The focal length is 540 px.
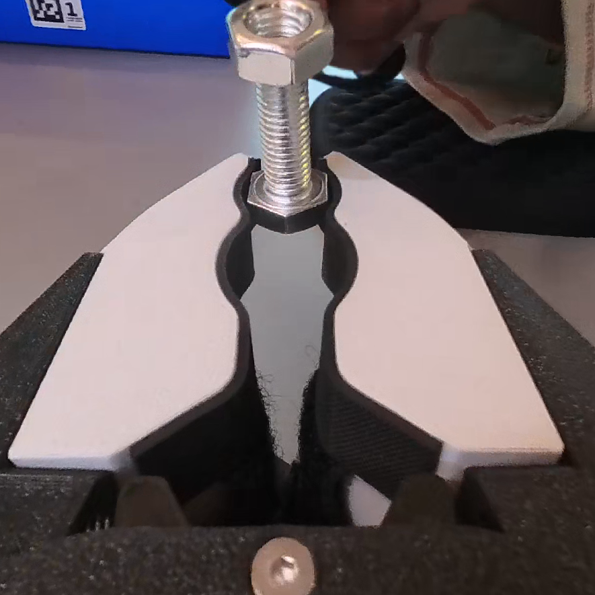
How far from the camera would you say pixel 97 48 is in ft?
1.24

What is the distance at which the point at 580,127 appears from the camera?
10.41 inches

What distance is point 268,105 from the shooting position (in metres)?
0.09

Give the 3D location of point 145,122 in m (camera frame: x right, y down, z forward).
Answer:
(-0.092, -0.109, 0.311)

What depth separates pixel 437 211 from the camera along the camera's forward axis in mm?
255

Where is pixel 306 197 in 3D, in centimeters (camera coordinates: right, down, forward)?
(0.2, -2.2, 10.9)

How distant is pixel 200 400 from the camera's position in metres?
0.07

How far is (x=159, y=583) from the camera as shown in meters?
0.06

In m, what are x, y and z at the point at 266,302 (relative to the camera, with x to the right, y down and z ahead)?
(-0.012, -0.001, 0.224)

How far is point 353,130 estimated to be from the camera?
0.28 meters

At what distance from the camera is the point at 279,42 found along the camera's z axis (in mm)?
81

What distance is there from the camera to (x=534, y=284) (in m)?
0.24
